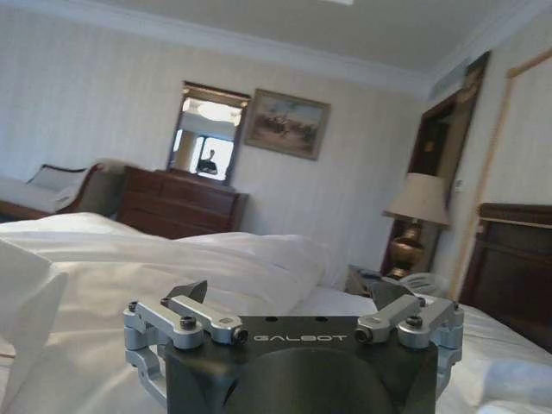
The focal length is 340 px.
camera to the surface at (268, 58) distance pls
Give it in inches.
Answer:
~139.5 in.
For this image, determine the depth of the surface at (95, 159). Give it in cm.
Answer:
~372.8 cm.
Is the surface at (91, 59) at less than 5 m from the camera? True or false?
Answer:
True.
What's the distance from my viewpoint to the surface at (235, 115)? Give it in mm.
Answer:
~3561 mm.
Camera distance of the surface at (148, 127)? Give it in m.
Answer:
~3.668 m.
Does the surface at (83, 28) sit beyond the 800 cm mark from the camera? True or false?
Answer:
False.
